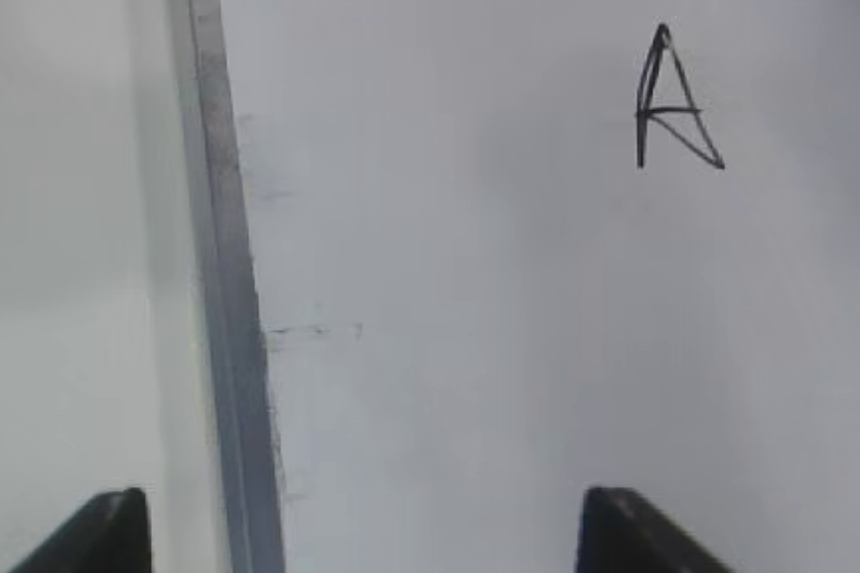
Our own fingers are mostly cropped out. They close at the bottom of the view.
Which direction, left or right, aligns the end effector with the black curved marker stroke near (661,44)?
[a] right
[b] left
[a]
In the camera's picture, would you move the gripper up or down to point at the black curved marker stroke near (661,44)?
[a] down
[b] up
[b]
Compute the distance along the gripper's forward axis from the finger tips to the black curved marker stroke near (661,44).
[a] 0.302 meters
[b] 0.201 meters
[a]
